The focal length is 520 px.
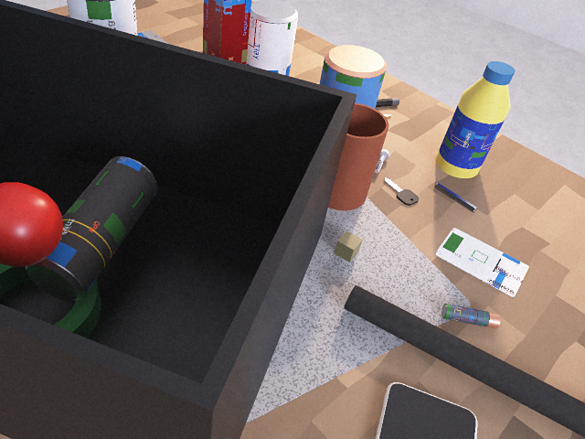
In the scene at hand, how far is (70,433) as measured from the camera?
315 mm

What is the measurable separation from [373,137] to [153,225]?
9.49 inches

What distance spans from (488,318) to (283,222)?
0.269m

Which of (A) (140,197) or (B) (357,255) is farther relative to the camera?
(B) (357,255)

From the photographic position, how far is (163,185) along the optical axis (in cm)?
57.3

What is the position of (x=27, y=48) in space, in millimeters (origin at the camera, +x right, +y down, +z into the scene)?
(-263, -171, 505)

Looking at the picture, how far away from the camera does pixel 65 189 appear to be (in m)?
0.551

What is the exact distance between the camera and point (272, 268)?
0.967ft

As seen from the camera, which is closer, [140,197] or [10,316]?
[10,316]

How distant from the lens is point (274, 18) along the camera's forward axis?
0.646 meters

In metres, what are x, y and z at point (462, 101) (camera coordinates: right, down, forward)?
(0.196, -0.137, 0.620)

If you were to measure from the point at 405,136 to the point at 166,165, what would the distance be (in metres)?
0.335

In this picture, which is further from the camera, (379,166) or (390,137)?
(390,137)

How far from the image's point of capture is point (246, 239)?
21.14 inches

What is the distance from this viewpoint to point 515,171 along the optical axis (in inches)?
27.27

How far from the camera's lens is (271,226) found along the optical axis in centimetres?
55.5

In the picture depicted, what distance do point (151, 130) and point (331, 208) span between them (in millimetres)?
214
